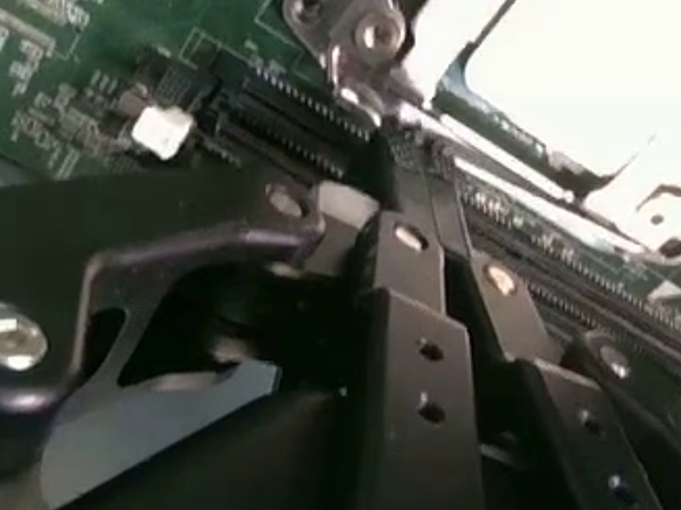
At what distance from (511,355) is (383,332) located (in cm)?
2.3

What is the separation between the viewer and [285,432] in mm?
81

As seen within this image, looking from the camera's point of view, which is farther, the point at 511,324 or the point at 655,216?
the point at 655,216

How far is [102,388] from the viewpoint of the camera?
9.3cm

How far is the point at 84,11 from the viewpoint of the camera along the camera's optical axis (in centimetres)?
15.3

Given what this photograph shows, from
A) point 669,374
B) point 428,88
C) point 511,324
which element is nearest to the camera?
point 511,324

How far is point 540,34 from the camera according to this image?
14.4 cm

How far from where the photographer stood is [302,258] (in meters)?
0.111

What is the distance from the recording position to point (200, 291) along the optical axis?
4.24 inches

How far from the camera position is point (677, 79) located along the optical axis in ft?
0.488

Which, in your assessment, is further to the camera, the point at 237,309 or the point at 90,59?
the point at 90,59

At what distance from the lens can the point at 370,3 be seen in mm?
145

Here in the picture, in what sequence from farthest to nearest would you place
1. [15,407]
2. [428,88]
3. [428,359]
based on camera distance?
[428,88] → [428,359] → [15,407]

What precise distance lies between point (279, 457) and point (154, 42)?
0.337 feet

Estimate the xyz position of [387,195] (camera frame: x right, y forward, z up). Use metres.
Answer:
(0.008, 0.137, 0.010)

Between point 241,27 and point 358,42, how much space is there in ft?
0.075

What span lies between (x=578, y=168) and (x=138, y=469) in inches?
4.75

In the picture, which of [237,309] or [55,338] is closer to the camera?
[55,338]

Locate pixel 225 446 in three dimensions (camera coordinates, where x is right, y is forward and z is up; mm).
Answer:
(-10, 76, -17)

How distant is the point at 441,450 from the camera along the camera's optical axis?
7.7 centimetres

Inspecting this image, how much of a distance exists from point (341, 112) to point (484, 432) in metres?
0.081

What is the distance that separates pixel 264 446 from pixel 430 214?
66 millimetres

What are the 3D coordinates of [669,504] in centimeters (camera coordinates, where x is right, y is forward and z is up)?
(4.1, 10.2, -3.1)
